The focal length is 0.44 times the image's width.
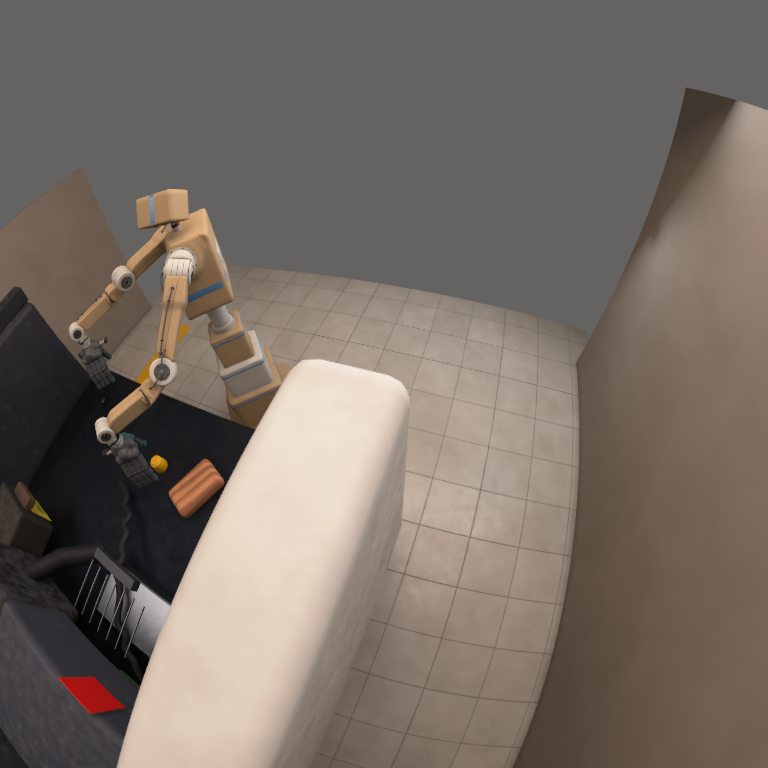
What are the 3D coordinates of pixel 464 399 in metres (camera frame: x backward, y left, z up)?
(-2.274, -0.557, -0.107)

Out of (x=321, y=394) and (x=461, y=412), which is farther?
(x=461, y=412)

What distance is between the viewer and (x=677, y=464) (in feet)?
3.004

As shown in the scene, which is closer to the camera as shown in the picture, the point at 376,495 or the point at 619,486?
the point at 376,495

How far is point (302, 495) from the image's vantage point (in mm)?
426

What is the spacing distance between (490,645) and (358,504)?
5.344 feet

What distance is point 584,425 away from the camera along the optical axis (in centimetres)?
200.3

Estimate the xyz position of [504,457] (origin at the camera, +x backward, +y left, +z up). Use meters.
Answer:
(-2.001, -0.764, -0.466)

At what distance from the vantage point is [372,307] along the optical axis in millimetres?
2872

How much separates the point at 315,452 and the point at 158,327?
132.75 inches

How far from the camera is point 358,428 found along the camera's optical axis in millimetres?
486

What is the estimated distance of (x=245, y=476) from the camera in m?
0.443

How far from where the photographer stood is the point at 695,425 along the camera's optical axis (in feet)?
2.809

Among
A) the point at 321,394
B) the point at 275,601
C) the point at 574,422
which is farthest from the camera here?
the point at 574,422

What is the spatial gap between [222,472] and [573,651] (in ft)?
6.069

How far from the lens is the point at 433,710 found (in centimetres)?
112.6

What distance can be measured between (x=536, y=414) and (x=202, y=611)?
7.441 ft

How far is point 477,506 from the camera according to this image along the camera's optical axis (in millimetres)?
1823

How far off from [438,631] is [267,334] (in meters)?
2.513

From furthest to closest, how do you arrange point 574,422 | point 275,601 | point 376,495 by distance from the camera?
1. point 574,422
2. point 376,495
3. point 275,601

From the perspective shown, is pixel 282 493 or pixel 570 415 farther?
pixel 570 415

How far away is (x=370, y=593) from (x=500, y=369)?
2.004 metres

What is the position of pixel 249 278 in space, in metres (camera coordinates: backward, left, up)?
(-3.262, 1.434, 1.124)
